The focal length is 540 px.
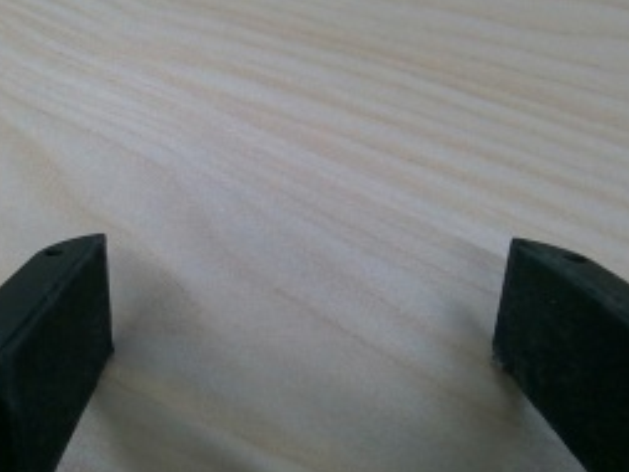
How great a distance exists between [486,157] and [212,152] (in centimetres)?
6.3

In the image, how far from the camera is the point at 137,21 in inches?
5.47

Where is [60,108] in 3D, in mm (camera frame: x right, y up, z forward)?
(-61, 31, 124)

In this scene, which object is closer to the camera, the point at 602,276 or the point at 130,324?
the point at 602,276

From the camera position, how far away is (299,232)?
115mm

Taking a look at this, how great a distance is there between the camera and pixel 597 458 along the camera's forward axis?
0.071 meters

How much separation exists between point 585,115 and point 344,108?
58mm

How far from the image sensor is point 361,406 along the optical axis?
0.100m

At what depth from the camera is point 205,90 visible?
0.130 m

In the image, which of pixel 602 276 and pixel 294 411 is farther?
pixel 294 411

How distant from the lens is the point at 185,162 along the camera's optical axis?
0.394 ft

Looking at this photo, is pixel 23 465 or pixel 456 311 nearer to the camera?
pixel 23 465

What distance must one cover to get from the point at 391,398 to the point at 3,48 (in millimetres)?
126

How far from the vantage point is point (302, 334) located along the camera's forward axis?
0.105 meters

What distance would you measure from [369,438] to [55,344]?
0.057 metres

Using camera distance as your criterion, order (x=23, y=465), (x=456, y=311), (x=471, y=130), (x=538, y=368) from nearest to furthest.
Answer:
(x=23, y=465), (x=538, y=368), (x=456, y=311), (x=471, y=130)

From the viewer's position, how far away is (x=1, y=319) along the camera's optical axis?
0.196ft

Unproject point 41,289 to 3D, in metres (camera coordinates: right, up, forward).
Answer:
(-0.035, -0.007, 0.066)

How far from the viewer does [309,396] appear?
100mm

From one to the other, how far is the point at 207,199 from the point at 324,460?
5.7 cm

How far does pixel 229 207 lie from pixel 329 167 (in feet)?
0.081

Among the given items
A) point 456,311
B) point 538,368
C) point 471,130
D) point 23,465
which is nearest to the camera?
point 23,465

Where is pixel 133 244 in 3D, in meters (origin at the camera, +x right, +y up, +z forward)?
(-0.038, -0.002, 0.110)
